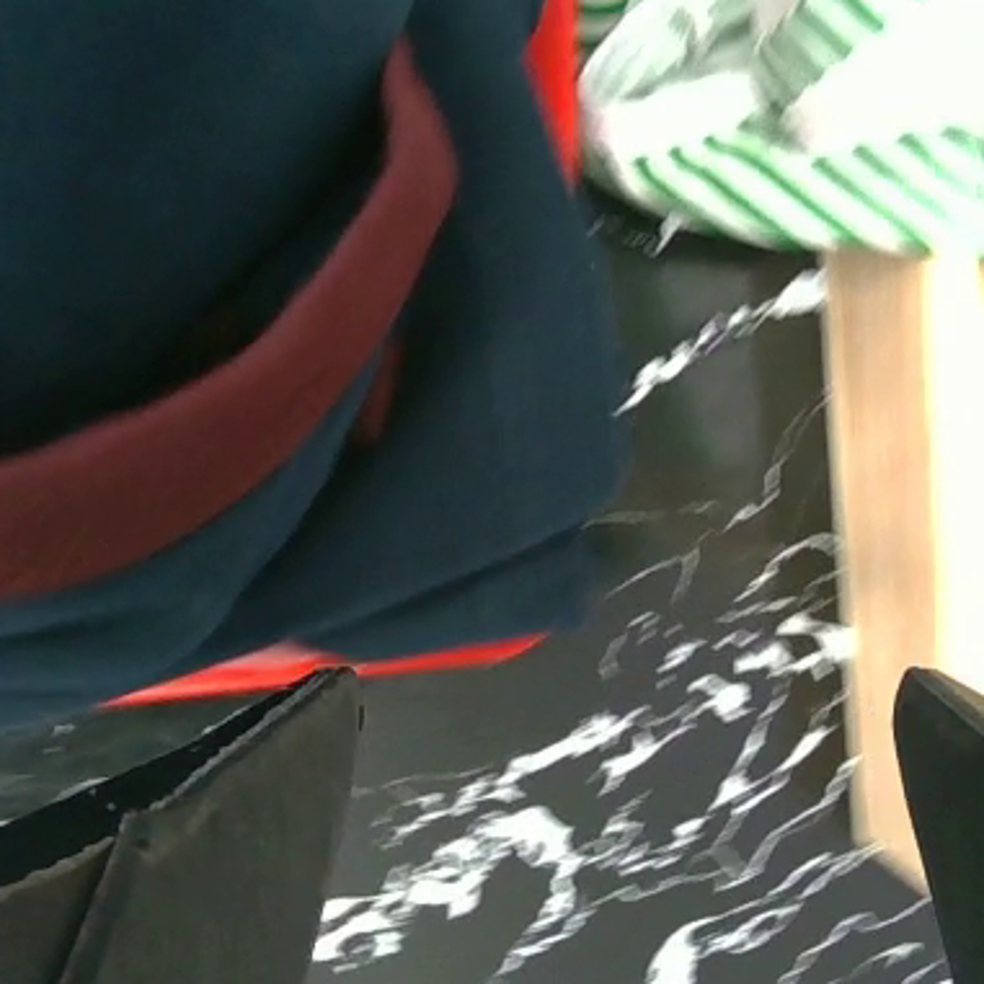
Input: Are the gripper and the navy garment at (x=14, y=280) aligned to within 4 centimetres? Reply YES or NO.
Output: NO
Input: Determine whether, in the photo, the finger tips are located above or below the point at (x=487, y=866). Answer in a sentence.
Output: In the photo, the finger tips are above the point at (x=487, y=866).
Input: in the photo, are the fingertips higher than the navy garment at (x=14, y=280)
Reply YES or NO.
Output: NO.
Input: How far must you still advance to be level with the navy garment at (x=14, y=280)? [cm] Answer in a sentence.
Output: Depth-wise, along the approach, the navy garment at (x=14, y=280) lies in front of the fingers by 1.0 centimetres.
